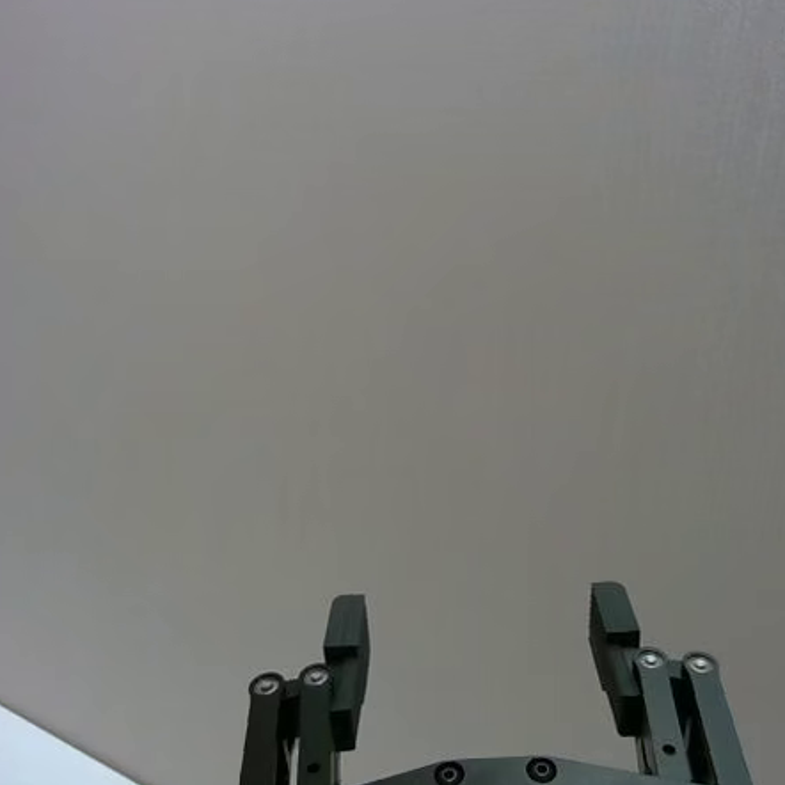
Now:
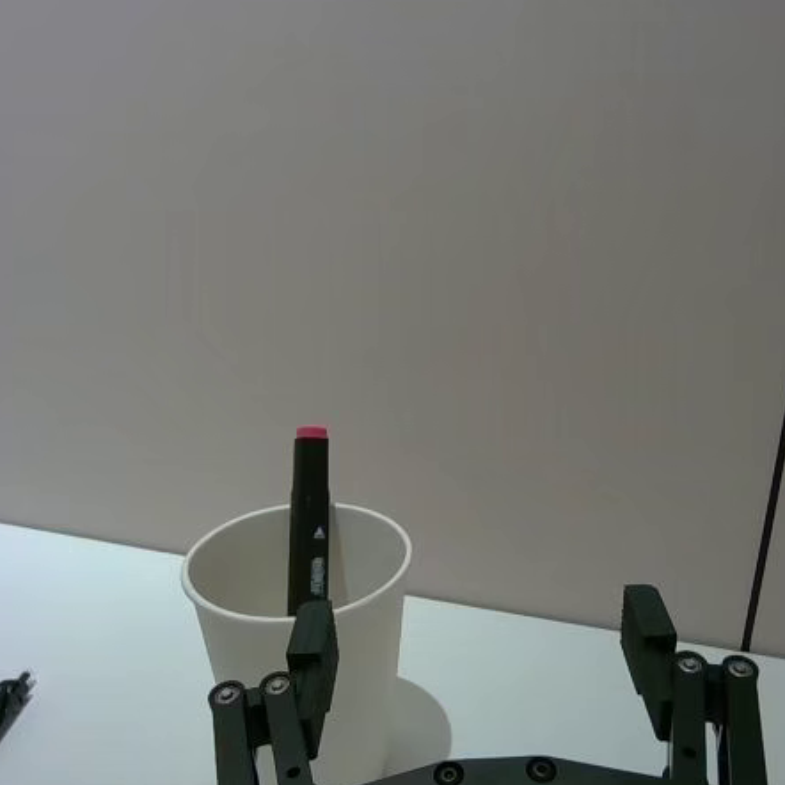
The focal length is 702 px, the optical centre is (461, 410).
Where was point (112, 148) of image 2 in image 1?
[311, 302]
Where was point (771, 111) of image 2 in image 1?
out of view
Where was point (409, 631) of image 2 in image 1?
out of view
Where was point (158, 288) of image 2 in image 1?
[314, 478]
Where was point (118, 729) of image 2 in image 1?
out of view
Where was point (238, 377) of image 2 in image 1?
[383, 617]
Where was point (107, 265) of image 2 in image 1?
[261, 436]
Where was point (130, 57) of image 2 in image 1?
[364, 205]
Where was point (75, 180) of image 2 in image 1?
[256, 331]
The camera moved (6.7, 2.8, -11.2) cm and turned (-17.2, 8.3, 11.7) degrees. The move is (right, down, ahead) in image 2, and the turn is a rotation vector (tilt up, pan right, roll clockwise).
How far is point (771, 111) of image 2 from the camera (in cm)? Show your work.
Same point in image 1: out of view, so can't triangulate
Depth by eye ≈ 30.1 cm
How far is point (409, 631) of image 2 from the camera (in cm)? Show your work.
Same point in image 1: out of view, so can't triangulate
Depth by eye ≈ 43.3 cm
